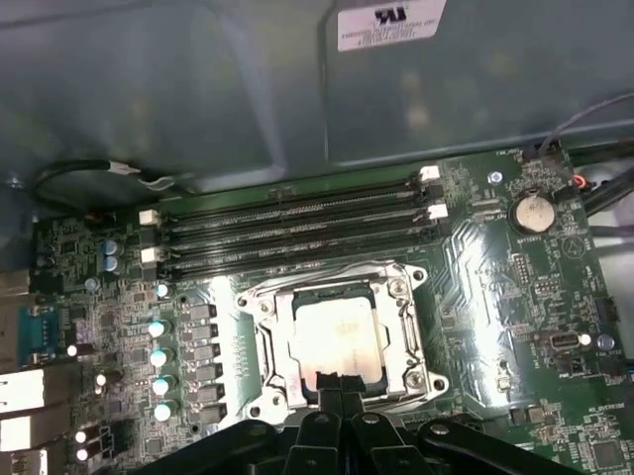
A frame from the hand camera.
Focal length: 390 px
From the look of it, the point at (90, 423) is 20.4 cm from the camera.
The distance between the lens and the green motherboard @ (494, 287) is 20.8 cm.
The nearer to the camera, of the point at (242, 35) and the point at (49, 342), is the point at (242, 35).
The distance between the lens and the cpu @ (336, 335) is 19.9 cm.
The camera sees the metal-framed socket @ (411, 320) at a depth of 20.1 cm.
For the point at (29, 197) versus the point at (248, 51), the deeper object is the point at (29, 197).
